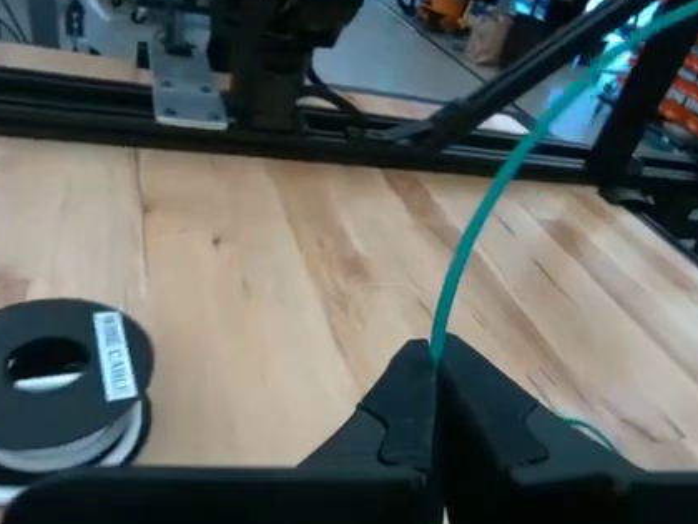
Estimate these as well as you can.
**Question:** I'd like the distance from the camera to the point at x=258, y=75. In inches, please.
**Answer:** about 15.7 inches

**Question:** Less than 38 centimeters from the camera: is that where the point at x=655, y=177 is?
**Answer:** no

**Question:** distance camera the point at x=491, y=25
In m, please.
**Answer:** about 3.986 meters

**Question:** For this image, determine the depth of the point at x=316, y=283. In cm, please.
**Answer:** about 31.6 centimeters

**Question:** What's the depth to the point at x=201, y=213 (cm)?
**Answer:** about 34.8 centimeters

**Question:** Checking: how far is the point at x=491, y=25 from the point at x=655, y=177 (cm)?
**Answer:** about 387.1 centimeters

